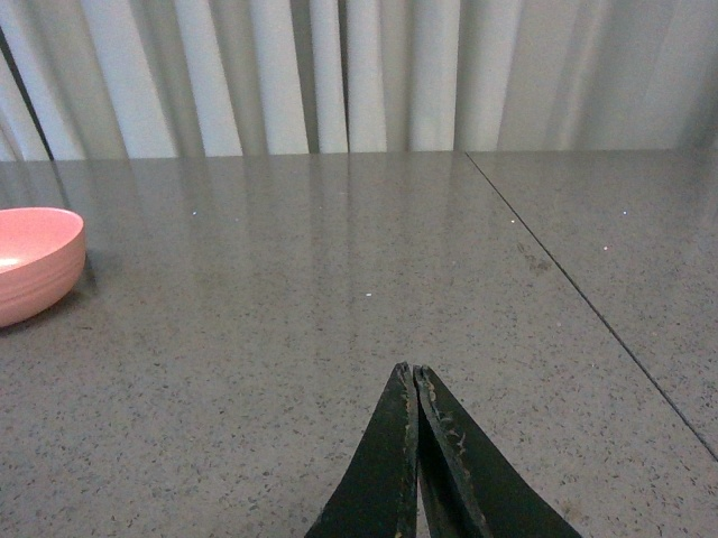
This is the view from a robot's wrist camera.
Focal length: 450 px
Input: what's the side-to-side gap from the fingers to the bowl at (40, 238)
1) 28 centimeters left 2) 28 centimeters right
Output: 1
Input: Forward gap along the gripper's pointing direction between gripper tips and the bowl at (40, 238)?
1) 9 centimeters 2) 27 centimeters 3) 15 centimeters 4) 5 centimeters
Output: 2
